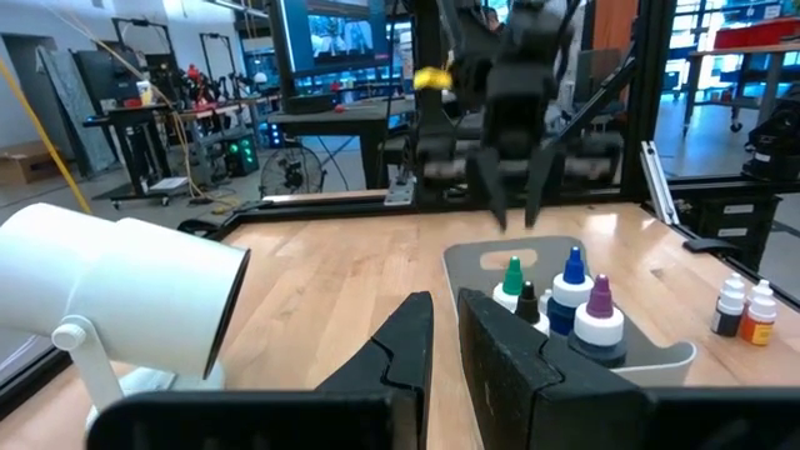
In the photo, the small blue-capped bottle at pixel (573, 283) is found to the right of the gripper.
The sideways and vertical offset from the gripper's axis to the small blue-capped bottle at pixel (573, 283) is 10.6 cm to the right and 7.4 cm down.
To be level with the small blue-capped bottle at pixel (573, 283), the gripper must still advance 15.2 cm.
